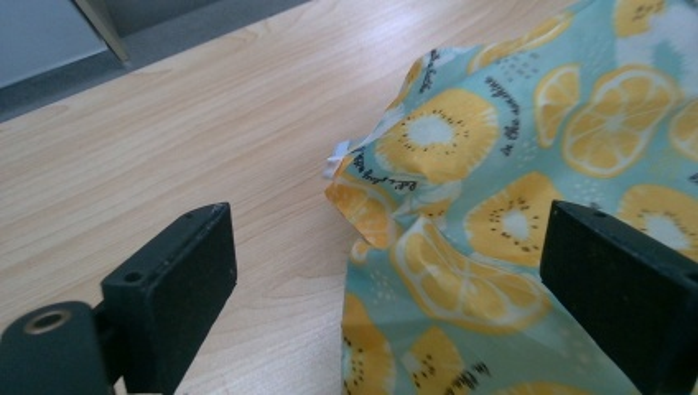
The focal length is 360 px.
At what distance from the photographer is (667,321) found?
6.1cm

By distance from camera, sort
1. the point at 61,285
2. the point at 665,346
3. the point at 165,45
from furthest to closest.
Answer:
the point at 165,45, the point at 61,285, the point at 665,346

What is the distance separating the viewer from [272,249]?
0.226 m

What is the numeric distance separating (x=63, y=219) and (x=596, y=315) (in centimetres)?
29.9

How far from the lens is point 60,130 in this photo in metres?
0.281

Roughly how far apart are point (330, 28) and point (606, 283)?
1.030 ft

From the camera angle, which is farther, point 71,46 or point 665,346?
point 71,46

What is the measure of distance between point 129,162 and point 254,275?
0.447ft

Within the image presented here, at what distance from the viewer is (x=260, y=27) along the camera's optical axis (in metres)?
0.332

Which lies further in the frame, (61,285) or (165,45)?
(165,45)

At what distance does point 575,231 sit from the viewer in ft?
0.272

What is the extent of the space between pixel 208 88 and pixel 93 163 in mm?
104

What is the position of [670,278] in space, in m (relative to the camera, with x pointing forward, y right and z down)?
(0.060, 0.055, 0.014)

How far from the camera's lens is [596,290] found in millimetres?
77

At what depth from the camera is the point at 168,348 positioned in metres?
0.066

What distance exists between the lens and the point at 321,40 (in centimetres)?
31.9

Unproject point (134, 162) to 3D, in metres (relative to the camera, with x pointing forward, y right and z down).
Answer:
(0.263, -0.159, -0.026)

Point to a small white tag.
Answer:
(336, 160)
